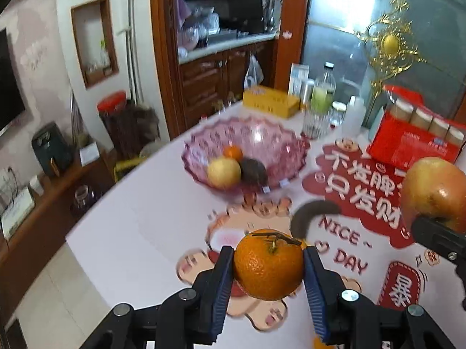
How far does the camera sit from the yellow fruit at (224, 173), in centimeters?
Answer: 42.3 cm
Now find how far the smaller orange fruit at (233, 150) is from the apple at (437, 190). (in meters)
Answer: 0.464 m
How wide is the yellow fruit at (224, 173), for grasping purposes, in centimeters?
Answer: 6.8 cm
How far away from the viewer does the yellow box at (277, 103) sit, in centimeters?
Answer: 69.0 cm
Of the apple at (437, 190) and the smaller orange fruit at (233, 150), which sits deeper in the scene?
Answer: The smaller orange fruit
